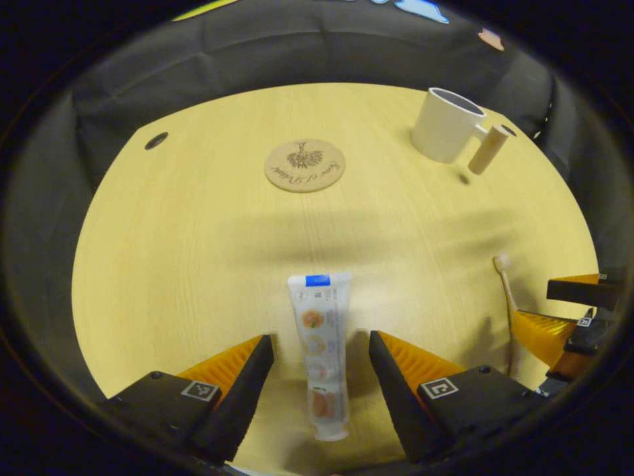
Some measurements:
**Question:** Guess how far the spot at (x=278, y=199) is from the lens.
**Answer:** Roughly 22.2 cm.

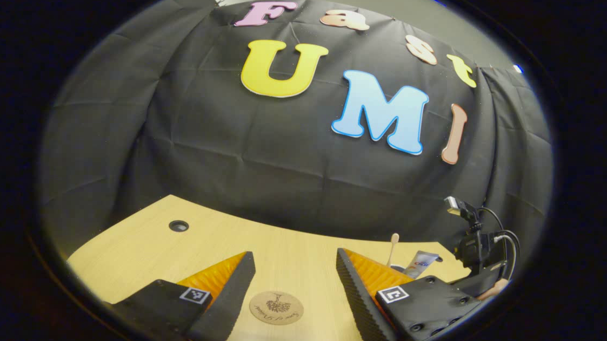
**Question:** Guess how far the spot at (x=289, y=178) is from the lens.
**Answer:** Roughly 68.5 cm.

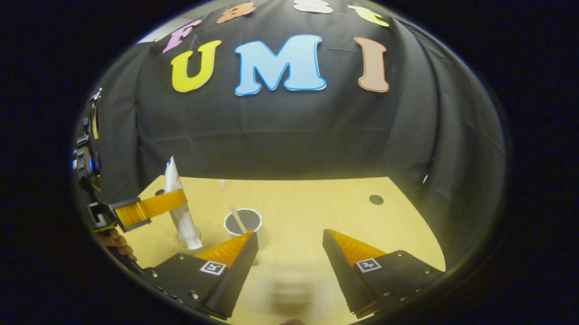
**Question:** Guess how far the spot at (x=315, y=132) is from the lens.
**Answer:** Roughly 57.0 cm.

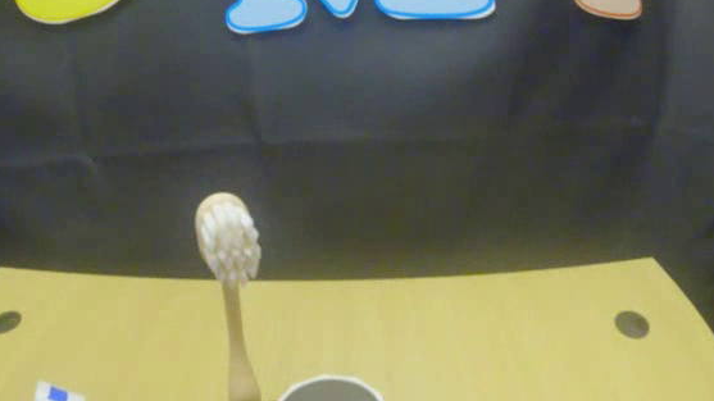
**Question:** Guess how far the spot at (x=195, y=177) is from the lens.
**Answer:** Roughly 62.1 cm.

